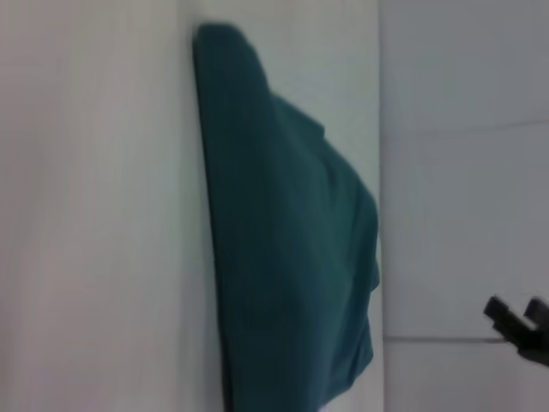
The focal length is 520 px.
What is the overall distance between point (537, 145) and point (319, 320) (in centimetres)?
75.5

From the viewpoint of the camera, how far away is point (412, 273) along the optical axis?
0.90 metres

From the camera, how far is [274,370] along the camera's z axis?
282 millimetres

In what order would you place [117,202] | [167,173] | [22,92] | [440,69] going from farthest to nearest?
[440,69], [167,173], [117,202], [22,92]

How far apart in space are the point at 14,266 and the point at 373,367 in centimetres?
67.1

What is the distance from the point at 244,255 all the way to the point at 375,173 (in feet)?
2.22

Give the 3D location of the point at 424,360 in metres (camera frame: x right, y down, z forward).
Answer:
(0.250, 0.242, 0.847)

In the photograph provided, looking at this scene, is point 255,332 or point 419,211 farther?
point 419,211

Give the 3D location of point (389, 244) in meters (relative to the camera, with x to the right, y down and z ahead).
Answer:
(0.215, 0.062, 0.930)

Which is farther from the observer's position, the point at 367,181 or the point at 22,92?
the point at 367,181

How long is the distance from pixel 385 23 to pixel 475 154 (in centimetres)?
34.8

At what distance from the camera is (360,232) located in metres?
0.46

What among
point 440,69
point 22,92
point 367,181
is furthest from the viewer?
point 440,69

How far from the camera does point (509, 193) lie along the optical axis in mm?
884

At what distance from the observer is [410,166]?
3.177ft

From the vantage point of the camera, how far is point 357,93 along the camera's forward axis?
0.81 metres

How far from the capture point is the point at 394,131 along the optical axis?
1003 mm

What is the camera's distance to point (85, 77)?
0.20 meters

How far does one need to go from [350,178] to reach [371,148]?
47.2 centimetres

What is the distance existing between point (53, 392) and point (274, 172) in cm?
16.0

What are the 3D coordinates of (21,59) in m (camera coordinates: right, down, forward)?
(-0.082, -0.049, 0.174)

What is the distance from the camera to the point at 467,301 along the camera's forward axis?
85.1 cm

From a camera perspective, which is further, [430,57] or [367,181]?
[430,57]
